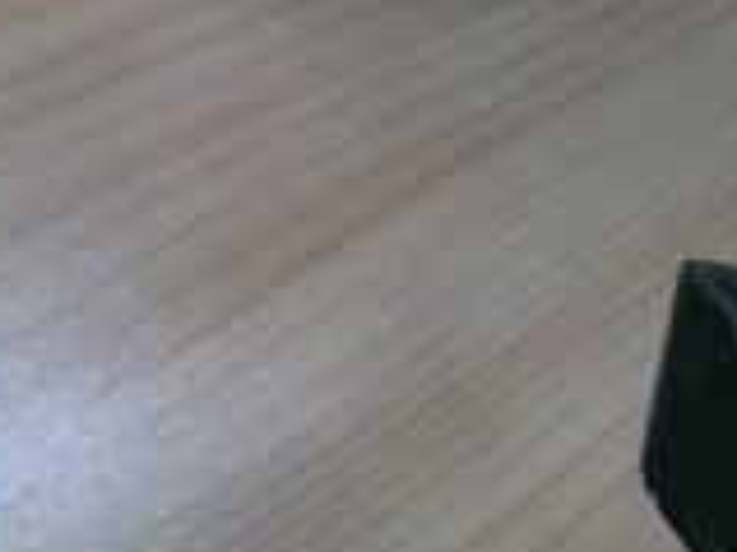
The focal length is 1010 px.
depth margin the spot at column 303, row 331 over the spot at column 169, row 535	2.1 cm
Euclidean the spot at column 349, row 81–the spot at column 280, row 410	5.9 cm
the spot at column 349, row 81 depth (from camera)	16.1 cm
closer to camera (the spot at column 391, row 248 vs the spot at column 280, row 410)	The spot at column 280, row 410
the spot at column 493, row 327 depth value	14.7 cm
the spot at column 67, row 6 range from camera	14.7 cm
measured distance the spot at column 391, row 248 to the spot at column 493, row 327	1.8 cm
